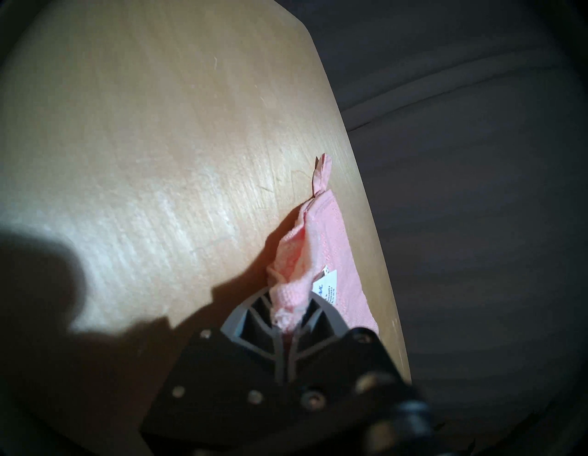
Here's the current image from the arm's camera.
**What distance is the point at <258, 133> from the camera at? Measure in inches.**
Around 5.9in.

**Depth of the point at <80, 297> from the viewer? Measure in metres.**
Around 0.058m.

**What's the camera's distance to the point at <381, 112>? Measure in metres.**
Around 0.749m.

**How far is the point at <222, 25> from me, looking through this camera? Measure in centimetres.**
Around 13.8cm.

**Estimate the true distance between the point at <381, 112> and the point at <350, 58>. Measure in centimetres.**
Around 23.0cm.

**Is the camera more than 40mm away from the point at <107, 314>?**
Yes.

